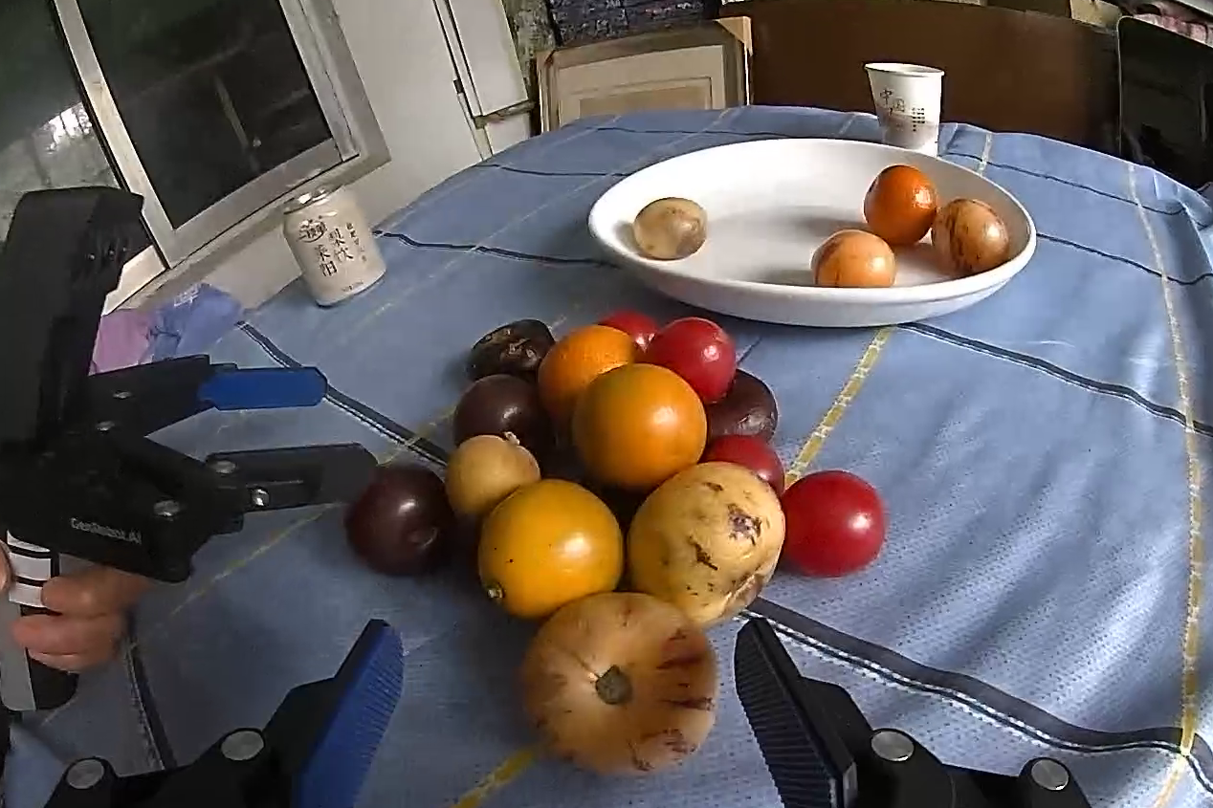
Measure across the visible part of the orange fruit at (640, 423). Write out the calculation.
Actual size ≈ 3.7 cm
Edge pixels: (581, 459), (694, 391)
Size in pixels = √((694 - 581)² + (459 - 391)²) = 132 px
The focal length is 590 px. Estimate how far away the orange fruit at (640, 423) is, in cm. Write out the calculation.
Distance from the camera = focal length × actual size / size in pixels = 590 × 3.7 / 132 = 16.5 cm
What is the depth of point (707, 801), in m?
0.12
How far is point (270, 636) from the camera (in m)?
0.19
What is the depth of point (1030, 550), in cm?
14.4
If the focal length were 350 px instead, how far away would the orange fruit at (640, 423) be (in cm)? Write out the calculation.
Distance from the camera = focal length × actual size / size in pixels = 350 × 3.7 / 132 = 9.8 cm
